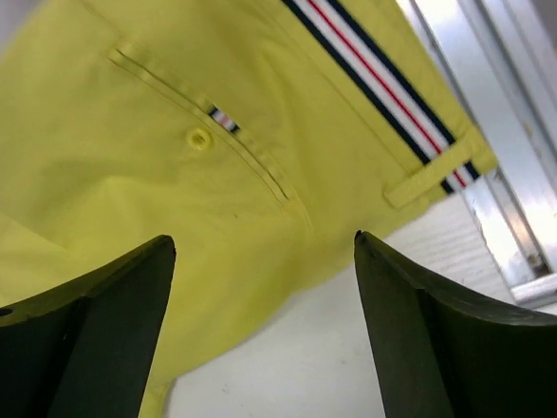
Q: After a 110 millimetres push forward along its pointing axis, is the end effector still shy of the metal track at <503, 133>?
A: no
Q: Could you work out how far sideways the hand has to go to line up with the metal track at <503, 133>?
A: 135 millimetres to the right
